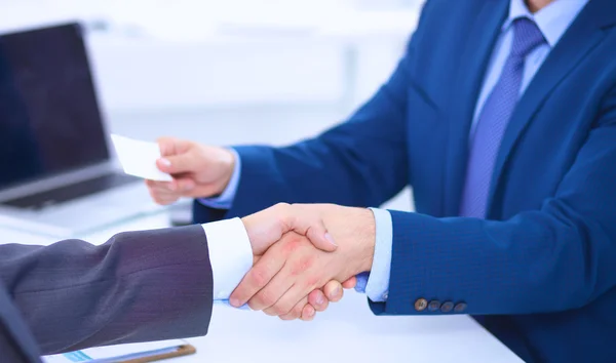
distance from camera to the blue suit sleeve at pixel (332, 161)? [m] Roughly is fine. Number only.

1.6

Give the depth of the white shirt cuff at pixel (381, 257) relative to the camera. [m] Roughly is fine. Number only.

1.2

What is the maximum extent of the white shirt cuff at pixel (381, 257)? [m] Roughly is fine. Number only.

0.1

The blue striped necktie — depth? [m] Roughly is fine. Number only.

1.4

